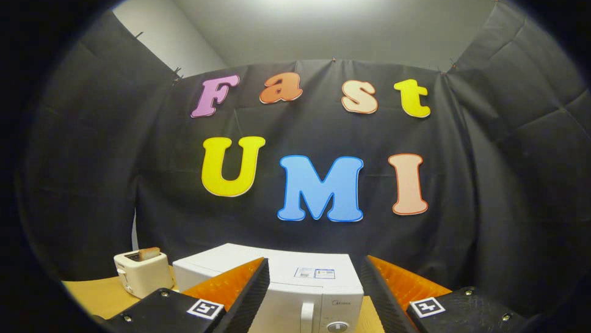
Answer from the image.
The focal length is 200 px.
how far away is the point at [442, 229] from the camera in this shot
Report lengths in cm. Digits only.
60.4
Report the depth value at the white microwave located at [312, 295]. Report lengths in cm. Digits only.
25.8
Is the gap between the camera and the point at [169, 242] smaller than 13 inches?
no
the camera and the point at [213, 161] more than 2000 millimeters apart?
no
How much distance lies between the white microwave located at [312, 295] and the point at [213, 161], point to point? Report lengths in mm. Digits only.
776
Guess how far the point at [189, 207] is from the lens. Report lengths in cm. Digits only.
80.5
